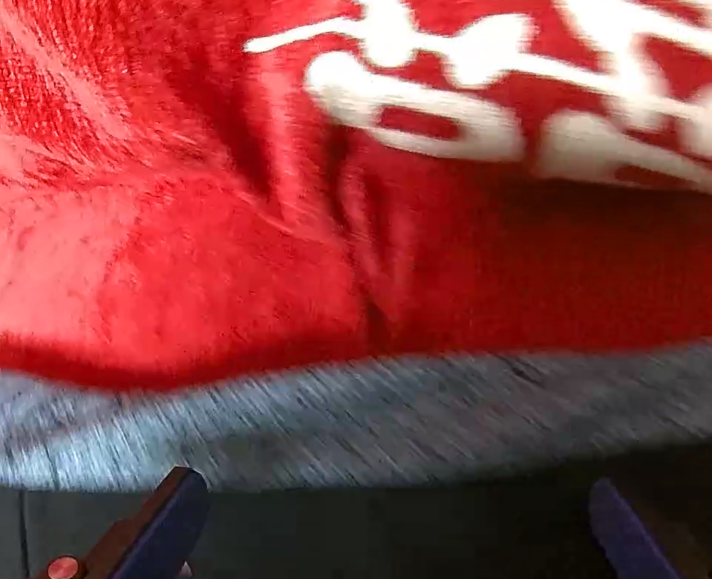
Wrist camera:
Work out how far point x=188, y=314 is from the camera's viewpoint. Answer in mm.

about 163 millimeters

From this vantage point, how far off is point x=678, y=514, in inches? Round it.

about 4 inches

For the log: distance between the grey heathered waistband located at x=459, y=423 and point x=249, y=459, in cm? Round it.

about 7 centimeters

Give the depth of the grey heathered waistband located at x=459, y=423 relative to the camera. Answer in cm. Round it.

about 13 centimeters

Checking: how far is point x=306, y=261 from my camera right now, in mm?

about 164 millimeters

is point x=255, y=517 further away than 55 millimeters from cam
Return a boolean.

true

